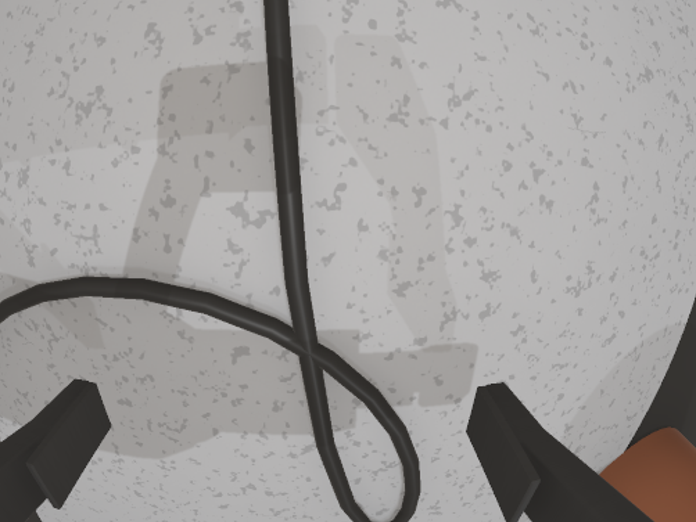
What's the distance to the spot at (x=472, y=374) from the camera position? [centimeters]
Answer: 11.2 cm.
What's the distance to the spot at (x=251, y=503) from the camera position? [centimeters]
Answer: 12.3 cm.
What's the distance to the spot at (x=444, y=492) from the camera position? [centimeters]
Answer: 12.9 cm.
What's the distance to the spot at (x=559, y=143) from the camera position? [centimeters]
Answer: 9.3 cm.
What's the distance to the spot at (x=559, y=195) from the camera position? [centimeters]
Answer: 9.7 cm.
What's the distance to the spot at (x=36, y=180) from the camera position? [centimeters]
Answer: 8.3 cm.
